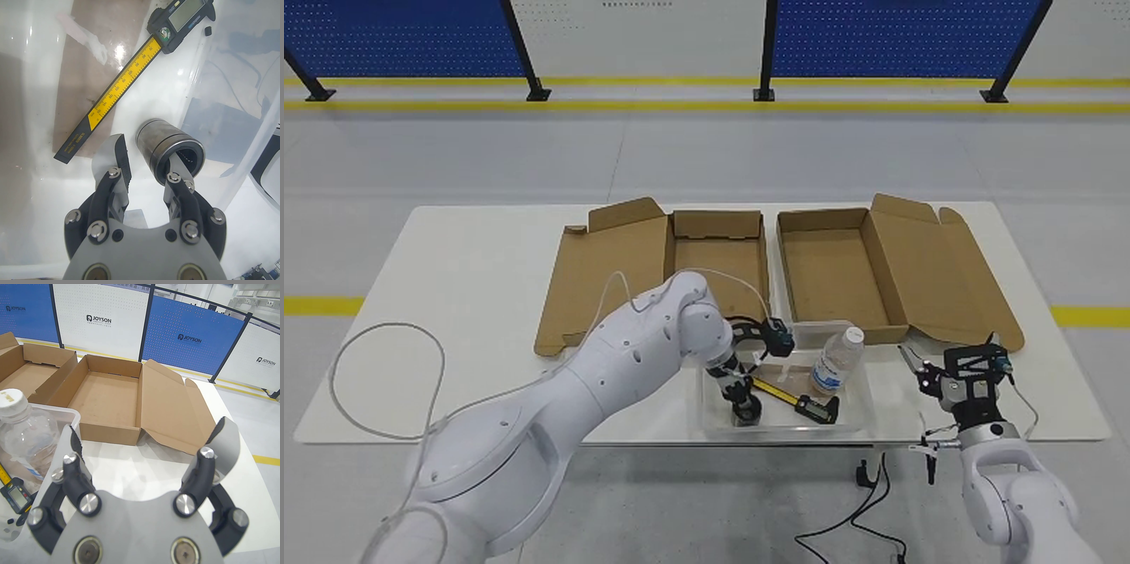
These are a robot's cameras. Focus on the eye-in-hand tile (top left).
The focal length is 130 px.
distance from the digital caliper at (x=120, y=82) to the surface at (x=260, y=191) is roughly 50.8cm
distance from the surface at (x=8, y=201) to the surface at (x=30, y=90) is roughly 11.0cm
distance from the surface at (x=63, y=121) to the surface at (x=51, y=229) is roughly 17.9cm
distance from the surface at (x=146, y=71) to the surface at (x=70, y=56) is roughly 7.4cm
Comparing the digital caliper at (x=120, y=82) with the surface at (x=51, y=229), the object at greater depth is the surface at (x=51, y=229).
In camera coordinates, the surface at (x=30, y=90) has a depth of 11.8cm.
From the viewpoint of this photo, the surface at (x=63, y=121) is 13.6cm away.
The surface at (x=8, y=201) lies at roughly 11.6cm from the camera.
